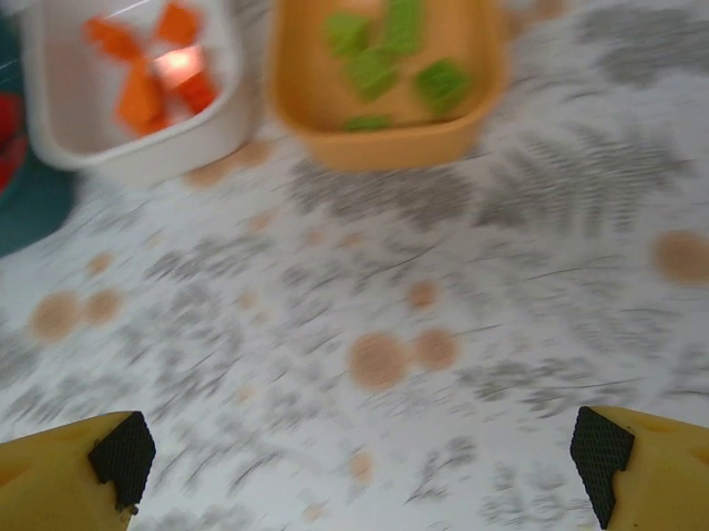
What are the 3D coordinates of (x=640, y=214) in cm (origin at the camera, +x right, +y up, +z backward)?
(19.8, 3.6, -30.0)

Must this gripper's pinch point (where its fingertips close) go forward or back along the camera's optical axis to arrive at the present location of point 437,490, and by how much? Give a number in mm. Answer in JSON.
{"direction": "forward", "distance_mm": 170}

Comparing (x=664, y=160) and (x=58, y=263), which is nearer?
(x=664, y=160)

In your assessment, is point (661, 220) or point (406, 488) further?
point (661, 220)

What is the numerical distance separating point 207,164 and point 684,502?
0.358 m

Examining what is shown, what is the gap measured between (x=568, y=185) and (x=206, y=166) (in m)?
0.289

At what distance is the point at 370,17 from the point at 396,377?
31.8 centimetres

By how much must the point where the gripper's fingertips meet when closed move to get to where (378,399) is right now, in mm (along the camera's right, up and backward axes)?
(12, -54, -192)

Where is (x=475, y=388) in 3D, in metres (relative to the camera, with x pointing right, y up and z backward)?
(0.076, -0.080, -0.279)

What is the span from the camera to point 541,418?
268 mm

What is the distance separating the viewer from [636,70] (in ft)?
1.107

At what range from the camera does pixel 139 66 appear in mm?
371

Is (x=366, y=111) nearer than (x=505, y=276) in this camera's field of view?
No

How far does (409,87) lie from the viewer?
0.359 meters

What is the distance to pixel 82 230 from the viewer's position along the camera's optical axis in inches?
14.38

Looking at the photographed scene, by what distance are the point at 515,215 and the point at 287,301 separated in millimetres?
178

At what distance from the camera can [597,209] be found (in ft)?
1.003

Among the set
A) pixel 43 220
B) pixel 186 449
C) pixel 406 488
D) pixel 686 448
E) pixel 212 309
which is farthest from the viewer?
pixel 43 220

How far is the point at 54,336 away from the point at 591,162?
432mm

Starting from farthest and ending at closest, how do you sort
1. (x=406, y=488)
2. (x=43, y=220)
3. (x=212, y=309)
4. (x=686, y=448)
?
(x=43, y=220) → (x=212, y=309) → (x=406, y=488) → (x=686, y=448)

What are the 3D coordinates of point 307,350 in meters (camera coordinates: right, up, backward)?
(-0.035, -0.060, -0.303)

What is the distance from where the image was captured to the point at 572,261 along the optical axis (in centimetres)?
29.6

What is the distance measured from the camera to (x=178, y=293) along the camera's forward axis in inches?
13.08

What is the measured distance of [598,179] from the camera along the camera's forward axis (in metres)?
0.313

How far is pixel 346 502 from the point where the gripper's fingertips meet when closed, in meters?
0.208

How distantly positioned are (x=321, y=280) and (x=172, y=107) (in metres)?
0.212

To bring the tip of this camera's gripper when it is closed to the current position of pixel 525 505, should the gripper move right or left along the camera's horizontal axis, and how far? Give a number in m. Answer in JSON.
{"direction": "right", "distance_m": 0.098}
